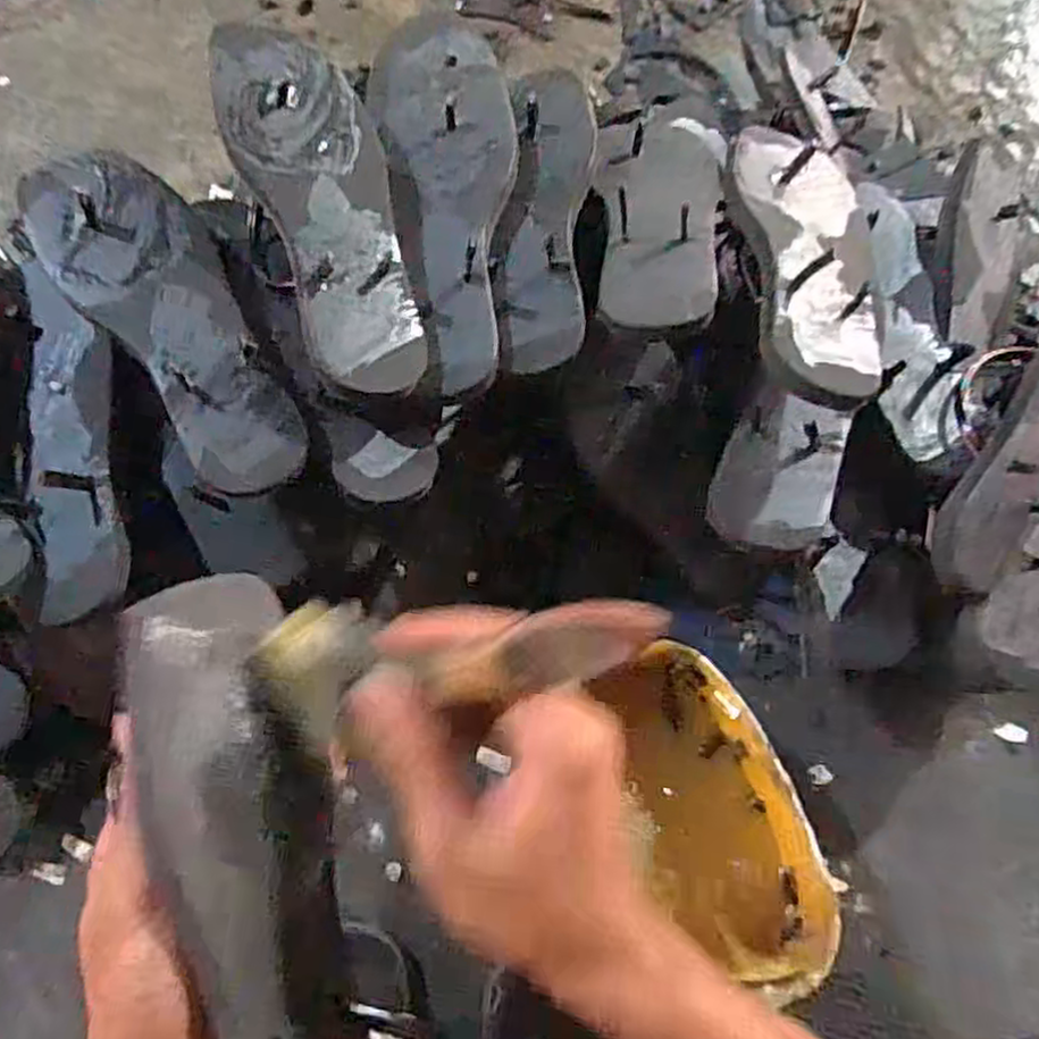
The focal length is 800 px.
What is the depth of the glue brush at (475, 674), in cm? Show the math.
Edges: (278, 710), (659, 607)
Real size parallel to the image plane ≈ 13.5 cm
Size in the image = √((659 − 278)² + (710 − 607)²) = 395 px
Distance = focal length × real size ÷ size in the image = 800 × 13.5 ÷ 395 = 27.3 cm
